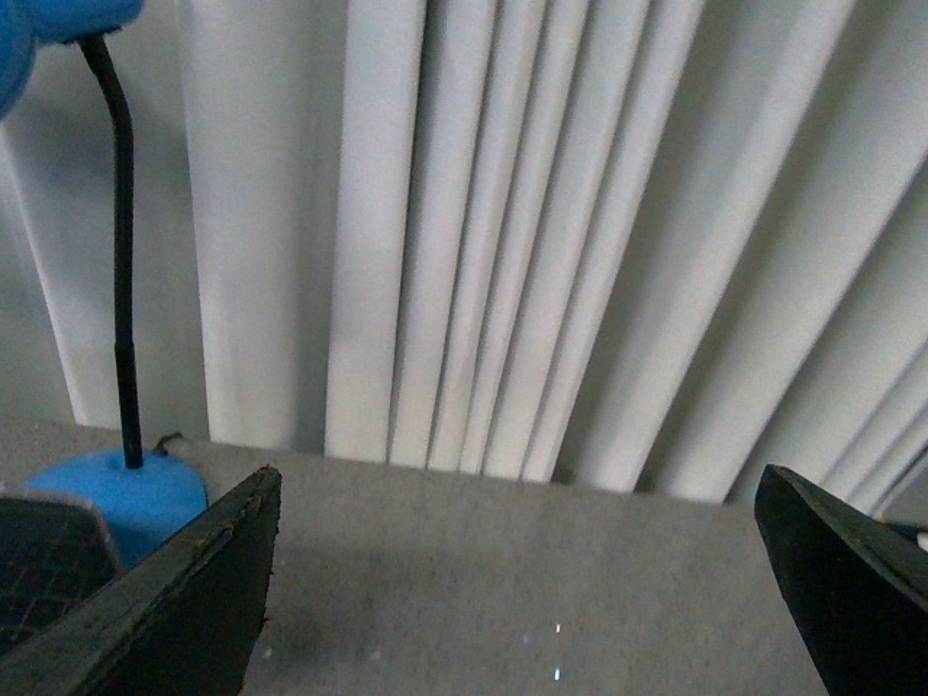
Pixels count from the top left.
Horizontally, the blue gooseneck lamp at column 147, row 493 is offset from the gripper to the left.
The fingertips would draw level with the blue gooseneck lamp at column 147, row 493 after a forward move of 0.241 m.
